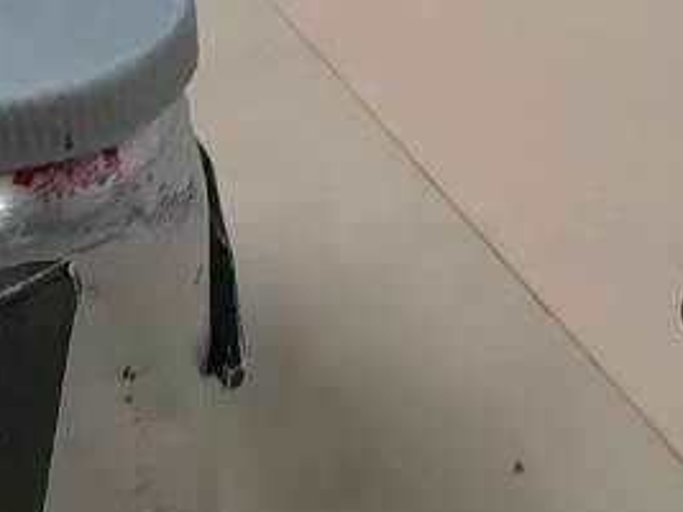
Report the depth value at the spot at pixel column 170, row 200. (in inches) Roughly 5.2 inches
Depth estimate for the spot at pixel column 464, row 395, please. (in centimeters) Roughly 34.7 centimeters
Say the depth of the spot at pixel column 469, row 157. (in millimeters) Roughly 466 millimeters
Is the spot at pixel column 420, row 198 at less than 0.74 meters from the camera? Yep
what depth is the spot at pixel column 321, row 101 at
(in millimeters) Roughly 497 millimeters
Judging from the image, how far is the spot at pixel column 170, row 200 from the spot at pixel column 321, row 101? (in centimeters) Roughly 37.3 centimeters
